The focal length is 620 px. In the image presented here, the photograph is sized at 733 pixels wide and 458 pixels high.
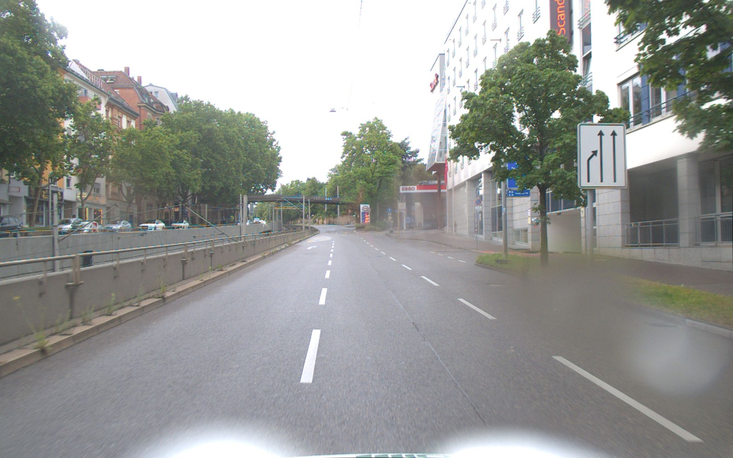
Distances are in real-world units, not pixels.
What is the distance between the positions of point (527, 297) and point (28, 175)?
5094cm

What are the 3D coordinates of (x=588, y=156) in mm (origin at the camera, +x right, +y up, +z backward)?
(5488, 1663, -15705)

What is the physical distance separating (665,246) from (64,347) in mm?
20985

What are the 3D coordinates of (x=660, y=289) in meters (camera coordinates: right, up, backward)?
(6.25, -1.33, -13.37)

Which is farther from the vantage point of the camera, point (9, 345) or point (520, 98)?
point (520, 98)

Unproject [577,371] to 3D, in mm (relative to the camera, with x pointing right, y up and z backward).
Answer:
(2174, -1481, -6552)

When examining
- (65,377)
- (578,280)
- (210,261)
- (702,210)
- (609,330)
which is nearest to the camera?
(65,377)

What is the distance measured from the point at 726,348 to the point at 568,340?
75.4 inches

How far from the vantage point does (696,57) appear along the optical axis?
1050 centimetres

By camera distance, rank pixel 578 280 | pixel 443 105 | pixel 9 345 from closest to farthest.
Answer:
pixel 9 345 → pixel 578 280 → pixel 443 105

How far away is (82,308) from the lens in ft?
30.3

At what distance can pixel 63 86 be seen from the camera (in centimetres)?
4243

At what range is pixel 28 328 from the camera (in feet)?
25.0

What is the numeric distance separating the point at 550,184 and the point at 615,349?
13617 millimetres

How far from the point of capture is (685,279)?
52.3ft

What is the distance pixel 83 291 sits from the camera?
9275 millimetres

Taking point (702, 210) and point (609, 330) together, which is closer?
point (609, 330)

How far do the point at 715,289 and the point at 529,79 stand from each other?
8261 millimetres

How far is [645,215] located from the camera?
27919mm

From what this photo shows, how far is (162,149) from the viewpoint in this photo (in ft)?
254

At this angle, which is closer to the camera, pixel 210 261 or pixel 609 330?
pixel 609 330

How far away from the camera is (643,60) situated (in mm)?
10301

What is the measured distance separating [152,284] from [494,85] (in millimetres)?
12147
